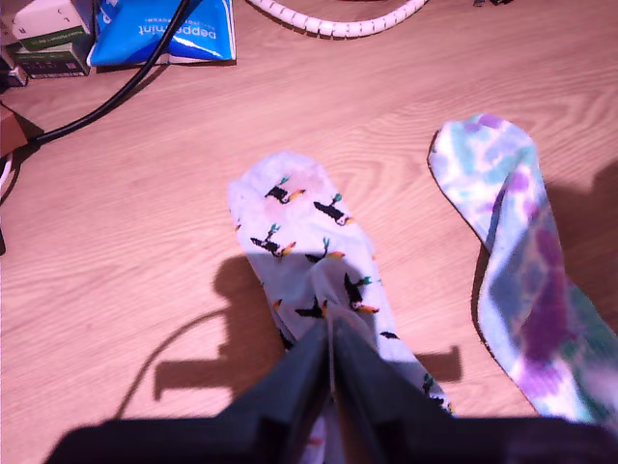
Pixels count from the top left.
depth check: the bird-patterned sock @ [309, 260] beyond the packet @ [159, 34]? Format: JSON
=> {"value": false}
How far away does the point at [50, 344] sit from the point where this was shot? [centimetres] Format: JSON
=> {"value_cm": 29.0}
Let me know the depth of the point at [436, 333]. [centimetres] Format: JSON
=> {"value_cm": 29.3}
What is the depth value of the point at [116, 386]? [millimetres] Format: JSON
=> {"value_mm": 281}
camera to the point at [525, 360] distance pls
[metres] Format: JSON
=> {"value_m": 0.275}
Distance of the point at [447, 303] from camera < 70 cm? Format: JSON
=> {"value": true}
